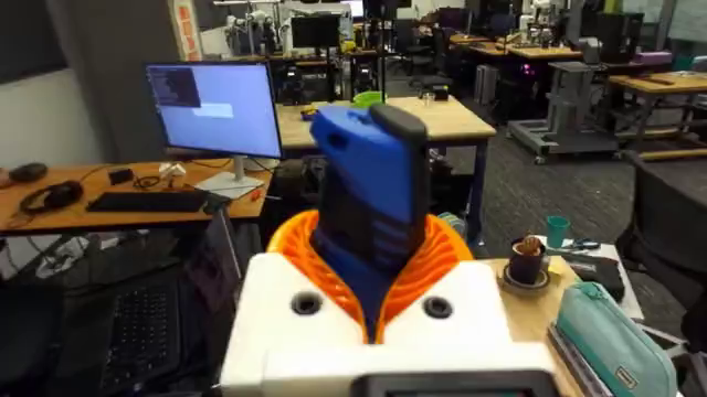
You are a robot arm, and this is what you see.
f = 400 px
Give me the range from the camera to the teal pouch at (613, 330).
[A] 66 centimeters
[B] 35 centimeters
A
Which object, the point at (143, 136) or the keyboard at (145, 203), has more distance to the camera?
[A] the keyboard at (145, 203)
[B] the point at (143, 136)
B
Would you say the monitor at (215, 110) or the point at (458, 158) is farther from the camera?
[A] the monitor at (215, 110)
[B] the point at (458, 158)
B
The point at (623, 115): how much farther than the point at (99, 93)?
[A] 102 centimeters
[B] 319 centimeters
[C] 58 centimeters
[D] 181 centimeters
A
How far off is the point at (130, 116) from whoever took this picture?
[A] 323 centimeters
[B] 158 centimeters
A
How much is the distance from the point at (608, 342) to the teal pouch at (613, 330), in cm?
2 centimeters
